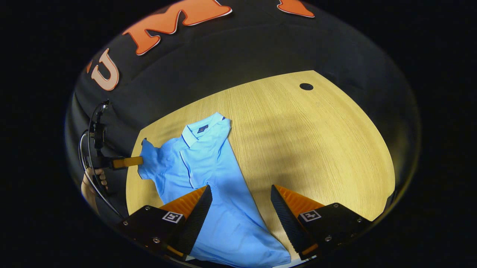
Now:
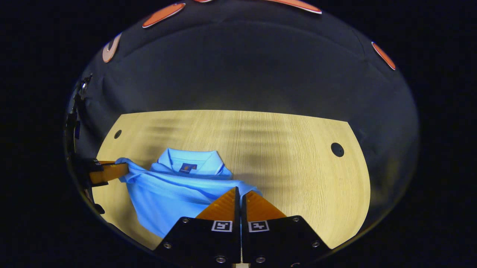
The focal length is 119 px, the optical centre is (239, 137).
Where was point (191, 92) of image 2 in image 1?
[189, 88]
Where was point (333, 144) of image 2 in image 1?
[301, 84]
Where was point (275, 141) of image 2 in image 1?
[254, 95]
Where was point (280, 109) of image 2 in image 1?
[252, 78]
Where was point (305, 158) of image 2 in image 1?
[278, 97]
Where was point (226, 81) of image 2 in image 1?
[208, 73]
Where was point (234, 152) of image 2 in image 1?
[229, 109]
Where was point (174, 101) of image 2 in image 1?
[180, 98]
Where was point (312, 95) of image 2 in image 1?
[267, 59]
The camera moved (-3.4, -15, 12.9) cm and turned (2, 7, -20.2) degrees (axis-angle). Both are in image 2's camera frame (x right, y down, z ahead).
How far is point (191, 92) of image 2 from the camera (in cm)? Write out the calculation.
Match in image 1: (189, 88)
Lens distortion: too large to triangulate
Depth ≈ 31.5 cm
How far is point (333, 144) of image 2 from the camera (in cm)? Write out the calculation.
Match in image 1: (301, 84)
Lens distortion: too large to triangulate
Depth ≈ 28.3 cm
